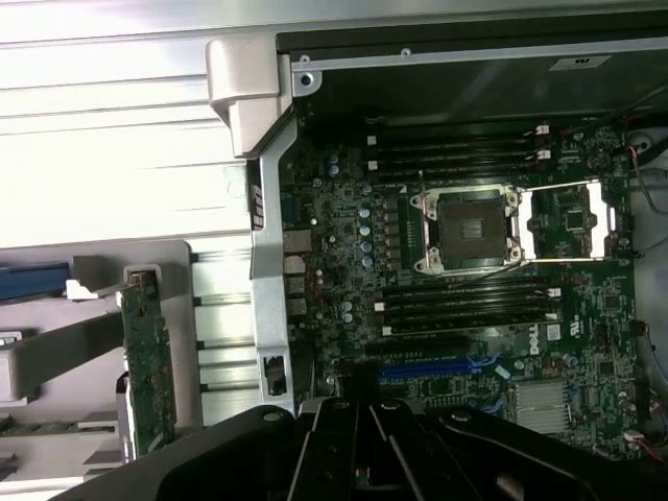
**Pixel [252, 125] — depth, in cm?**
approx. 20.2 cm

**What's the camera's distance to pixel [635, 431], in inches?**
approx. 14.1 in

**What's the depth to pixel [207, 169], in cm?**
approx. 36.5 cm

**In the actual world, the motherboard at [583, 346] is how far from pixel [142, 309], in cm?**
approx. 36.7 cm

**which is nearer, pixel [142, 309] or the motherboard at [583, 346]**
pixel [142, 309]

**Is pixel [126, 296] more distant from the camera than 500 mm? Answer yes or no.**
no

